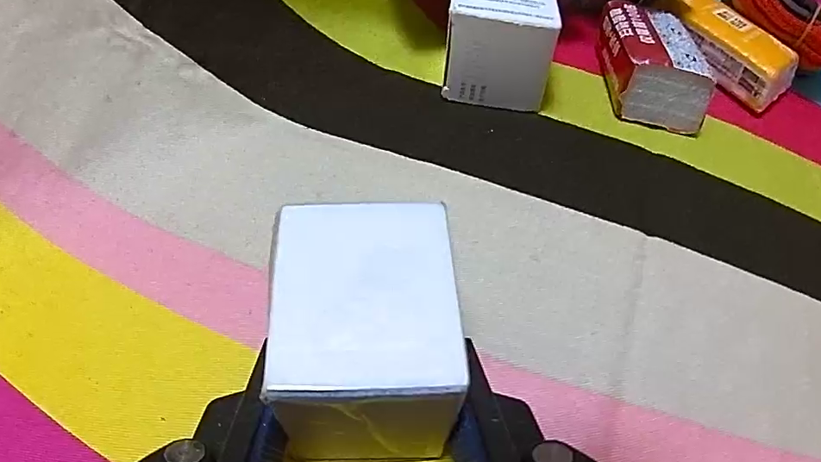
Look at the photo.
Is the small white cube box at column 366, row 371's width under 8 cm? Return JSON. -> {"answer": true}
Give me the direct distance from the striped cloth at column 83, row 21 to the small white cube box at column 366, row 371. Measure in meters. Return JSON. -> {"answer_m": 0.138}
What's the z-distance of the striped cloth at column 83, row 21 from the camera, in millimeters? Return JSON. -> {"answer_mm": 144}
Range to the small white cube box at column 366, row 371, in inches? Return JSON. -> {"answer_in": 3.3}
